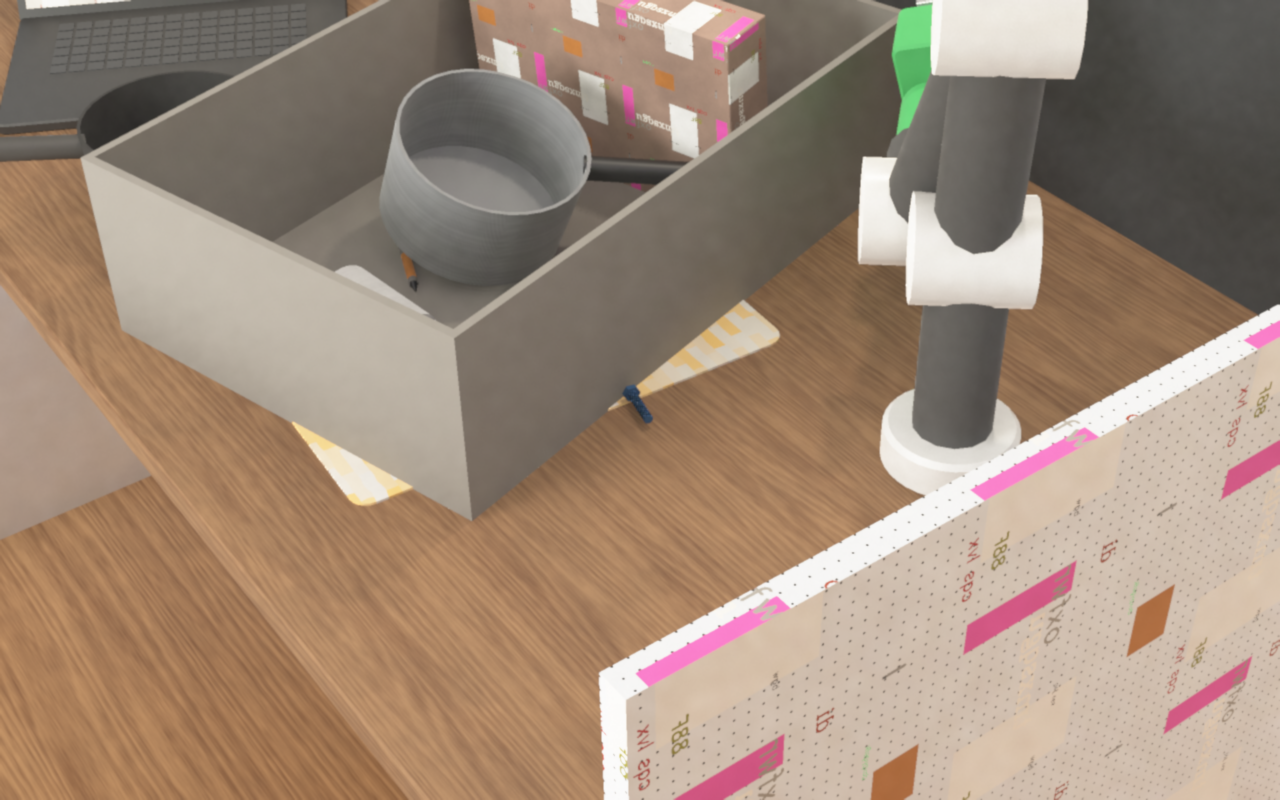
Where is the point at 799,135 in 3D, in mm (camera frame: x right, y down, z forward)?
(134, -223, 1543)

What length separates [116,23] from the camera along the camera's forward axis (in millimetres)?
1971

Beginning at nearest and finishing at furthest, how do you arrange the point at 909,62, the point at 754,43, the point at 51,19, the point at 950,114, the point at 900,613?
the point at 900,613
the point at 950,114
the point at 909,62
the point at 754,43
the point at 51,19

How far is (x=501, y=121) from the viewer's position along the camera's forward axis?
164.8cm

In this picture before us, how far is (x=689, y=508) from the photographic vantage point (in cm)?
137.0

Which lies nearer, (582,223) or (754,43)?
(754,43)

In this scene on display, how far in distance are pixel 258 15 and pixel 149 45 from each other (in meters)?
0.123

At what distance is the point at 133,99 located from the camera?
170.5 centimetres

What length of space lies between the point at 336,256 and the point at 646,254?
351 mm

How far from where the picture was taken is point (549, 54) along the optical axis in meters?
1.680

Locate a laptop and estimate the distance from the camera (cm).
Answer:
(139, 44), 193.3 cm

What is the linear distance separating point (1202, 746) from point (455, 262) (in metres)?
0.717

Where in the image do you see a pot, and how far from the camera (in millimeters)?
[491, 167], 1665 millimeters

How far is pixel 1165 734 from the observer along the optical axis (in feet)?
3.909

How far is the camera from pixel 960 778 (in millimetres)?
1043

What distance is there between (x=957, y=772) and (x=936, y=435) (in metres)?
0.376

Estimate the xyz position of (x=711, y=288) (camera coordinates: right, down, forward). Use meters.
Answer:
(0.059, -0.093, 1.521)

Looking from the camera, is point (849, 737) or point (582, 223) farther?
point (582, 223)

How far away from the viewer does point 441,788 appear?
116.7 cm
